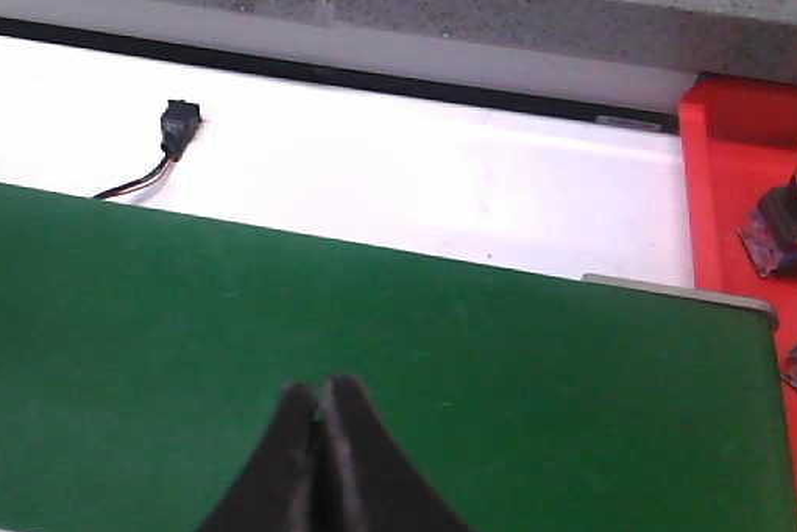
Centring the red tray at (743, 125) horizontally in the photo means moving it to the left.
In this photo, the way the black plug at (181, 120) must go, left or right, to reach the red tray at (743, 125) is right.
